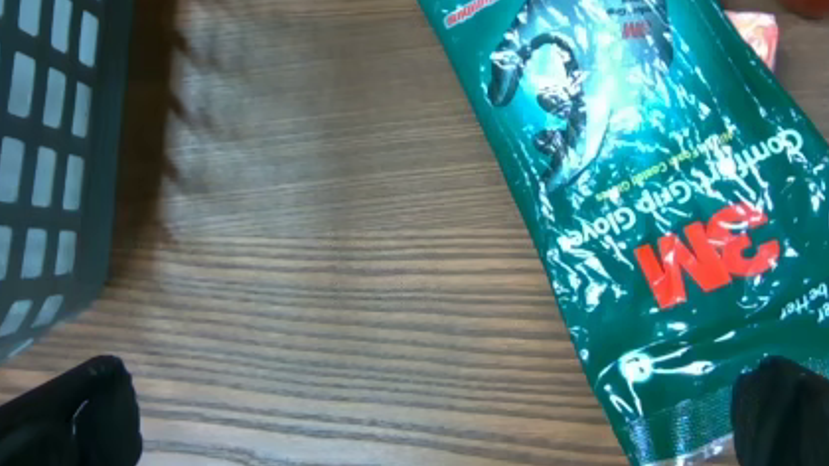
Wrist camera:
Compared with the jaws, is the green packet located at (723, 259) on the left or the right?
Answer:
The answer is right.
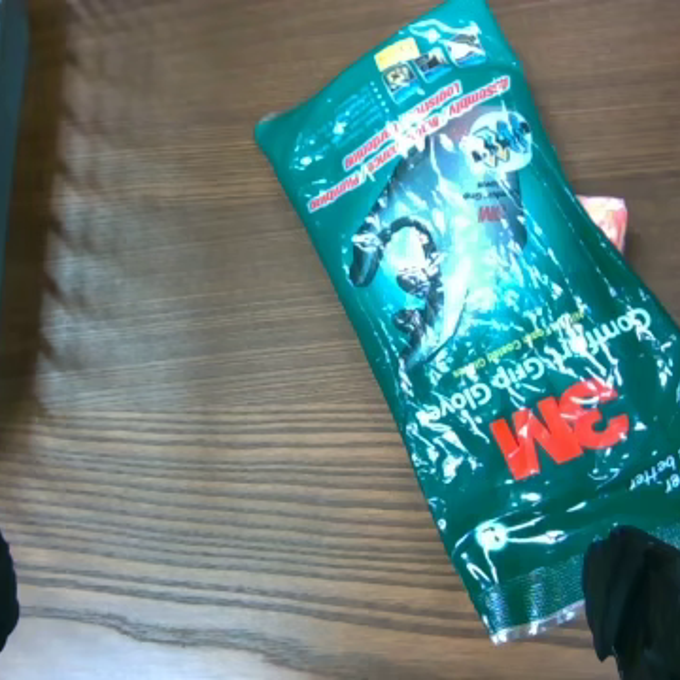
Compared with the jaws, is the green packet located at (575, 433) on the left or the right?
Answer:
The answer is right.
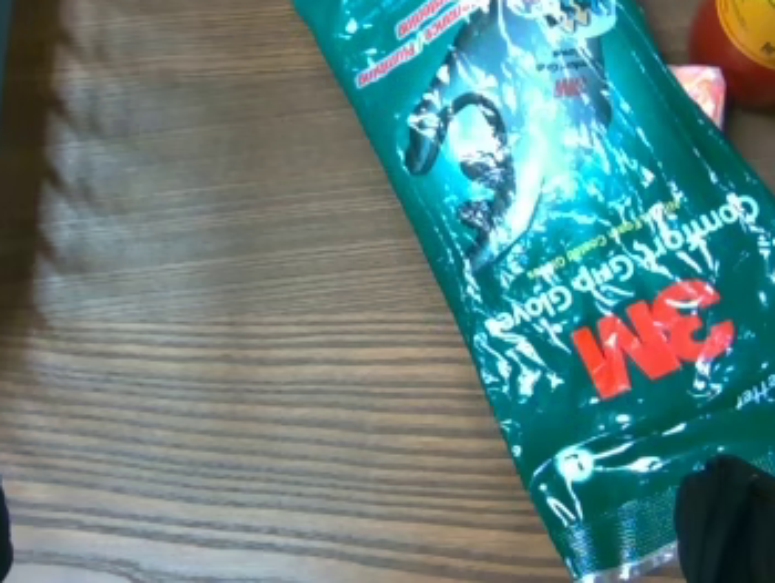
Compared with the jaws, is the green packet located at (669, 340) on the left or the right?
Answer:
The answer is right.
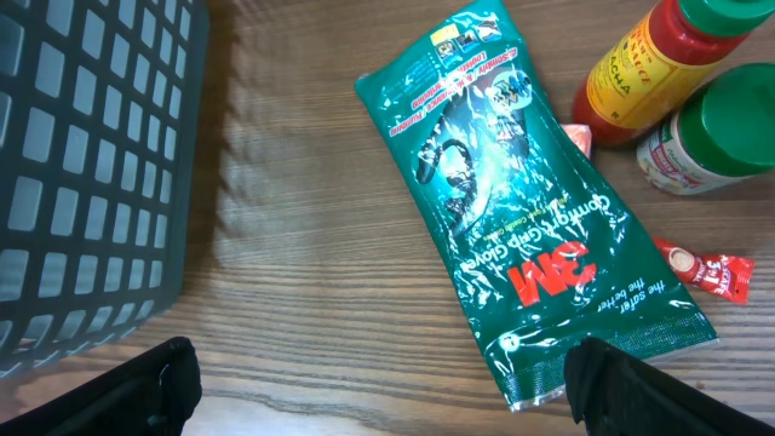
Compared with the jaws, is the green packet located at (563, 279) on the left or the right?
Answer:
The answer is right.
